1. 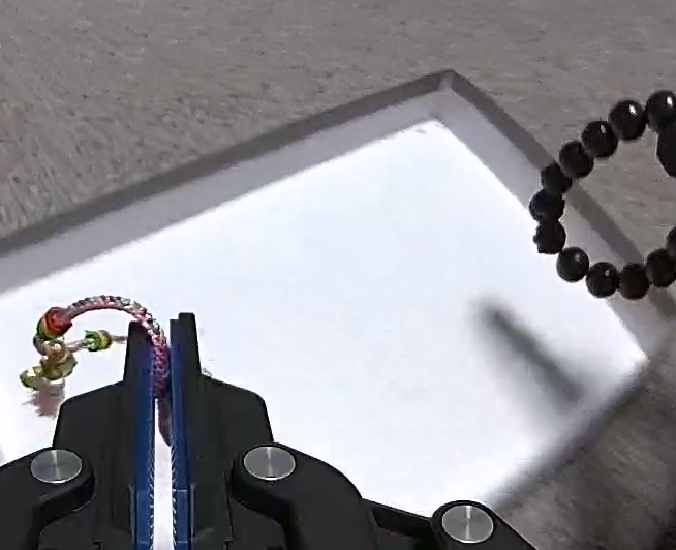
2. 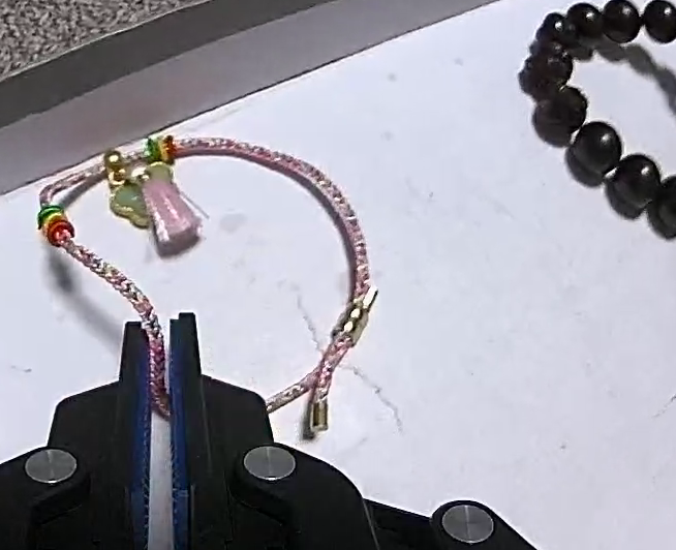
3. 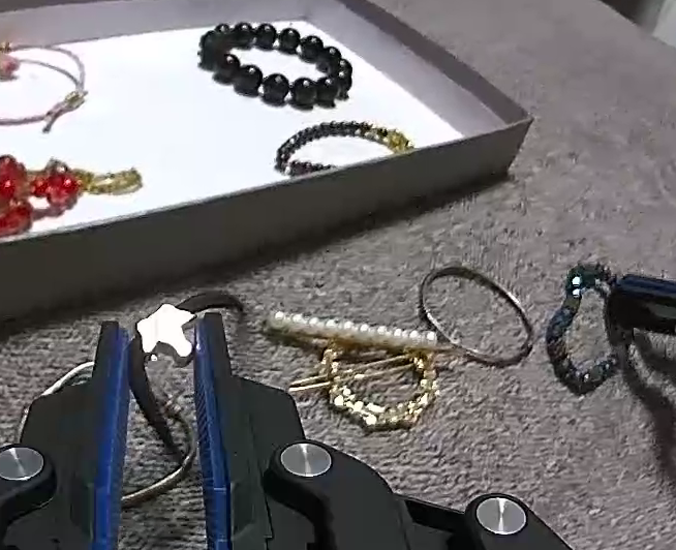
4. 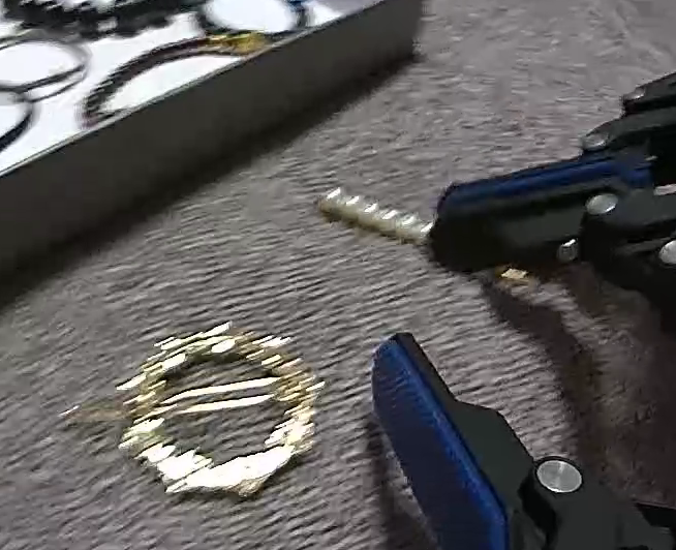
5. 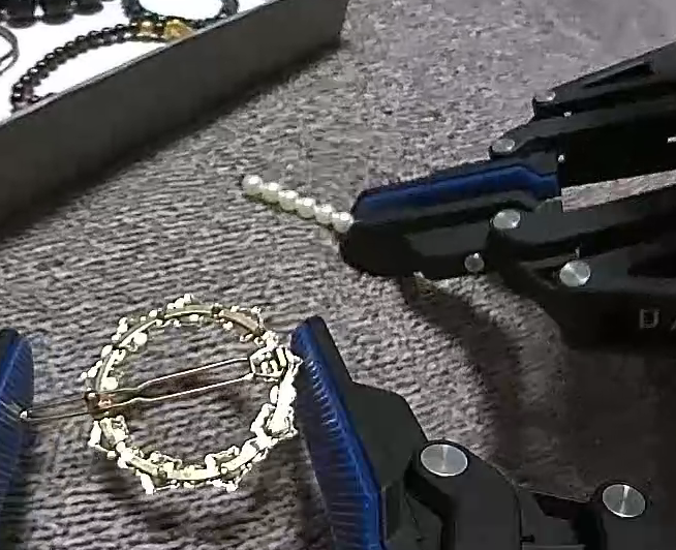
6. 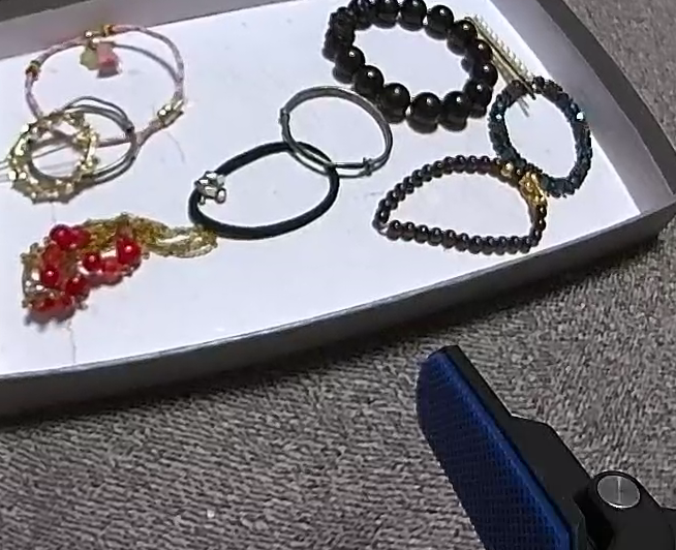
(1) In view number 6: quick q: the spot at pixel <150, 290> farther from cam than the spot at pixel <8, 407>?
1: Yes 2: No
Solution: 1
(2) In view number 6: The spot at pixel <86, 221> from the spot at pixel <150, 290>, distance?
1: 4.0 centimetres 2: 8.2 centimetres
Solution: 1
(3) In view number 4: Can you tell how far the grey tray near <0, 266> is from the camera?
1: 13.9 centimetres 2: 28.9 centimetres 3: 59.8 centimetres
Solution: 1
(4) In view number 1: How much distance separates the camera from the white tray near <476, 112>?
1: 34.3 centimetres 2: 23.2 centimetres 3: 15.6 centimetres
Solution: 1
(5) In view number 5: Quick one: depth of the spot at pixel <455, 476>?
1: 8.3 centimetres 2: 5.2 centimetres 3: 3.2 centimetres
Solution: 1
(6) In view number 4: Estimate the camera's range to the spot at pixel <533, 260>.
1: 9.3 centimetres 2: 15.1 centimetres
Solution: 2
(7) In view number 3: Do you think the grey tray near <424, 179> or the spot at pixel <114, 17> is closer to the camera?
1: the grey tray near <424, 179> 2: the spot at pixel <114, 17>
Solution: 1
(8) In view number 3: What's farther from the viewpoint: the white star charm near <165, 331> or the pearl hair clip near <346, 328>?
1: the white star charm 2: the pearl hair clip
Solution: 2
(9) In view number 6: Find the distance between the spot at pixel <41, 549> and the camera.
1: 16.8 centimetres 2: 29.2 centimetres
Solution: 1
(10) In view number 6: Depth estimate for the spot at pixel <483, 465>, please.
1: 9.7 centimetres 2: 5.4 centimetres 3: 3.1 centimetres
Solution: 1
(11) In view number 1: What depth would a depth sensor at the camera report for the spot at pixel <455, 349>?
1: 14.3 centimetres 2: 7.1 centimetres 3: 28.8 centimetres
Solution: 3
